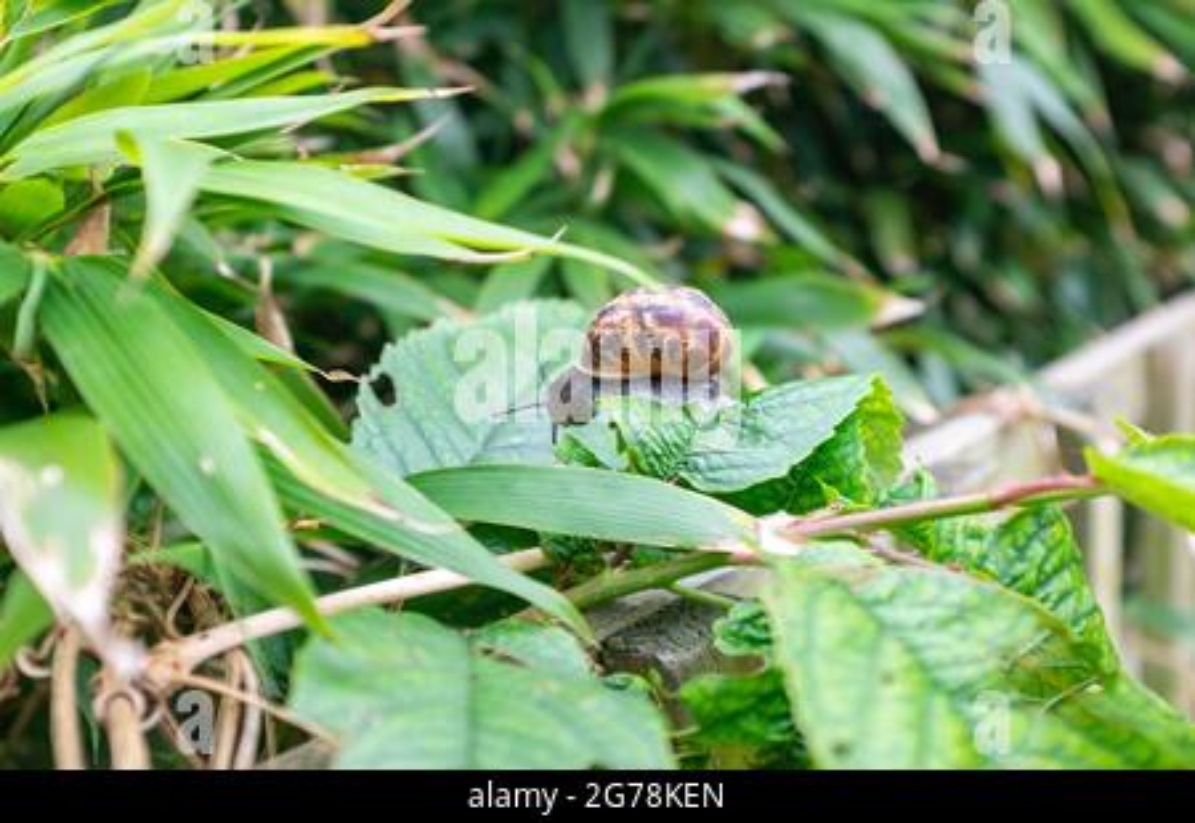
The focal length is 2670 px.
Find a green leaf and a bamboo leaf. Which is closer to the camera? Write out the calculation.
Green leaf: at (389, 213), depth ~ 60.4 cm
Bamboo leaf: at (173, 423), depth ~ 53.7 cm
Depths: 53.7 < 60.4
Answer: bamboo leaf
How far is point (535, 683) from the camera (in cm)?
55.5
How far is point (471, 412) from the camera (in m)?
0.71
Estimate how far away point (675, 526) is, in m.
0.60
